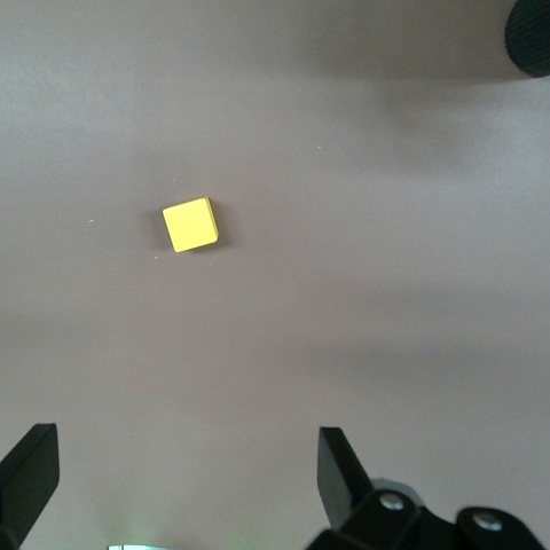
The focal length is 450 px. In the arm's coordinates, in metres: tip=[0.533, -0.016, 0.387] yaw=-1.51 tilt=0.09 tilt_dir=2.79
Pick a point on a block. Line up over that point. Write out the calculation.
Block: at (191, 224)
Where the gripper would land: (221, 262)
Gap right in the picture: about -0.031 m
Gap up in the picture: about 0.051 m
Picture right, in the arm's axes = (cos(yaw), sin(yaw)) = (cos(-1.51), sin(-1.51)) = (0.061, -0.998)
Picture up, in the arm's axes = (-sin(yaw), cos(yaw)) = (0.998, 0.061)
Move = gap right * picture right + gap up * picture up = -0.031 * (0.061, -0.998) + 0.051 * (0.998, 0.061) = (0.049, 0.034) m
Target = tip + move = (0.533, -0.016) + (0.049, 0.034) = (0.582, 0.018) m
Length of the move = sqrt(0.049^2 + 0.034^2) = 0.060 m
Lined up before the move (within 0.02 m)? 0.060 >= 0.02, so no
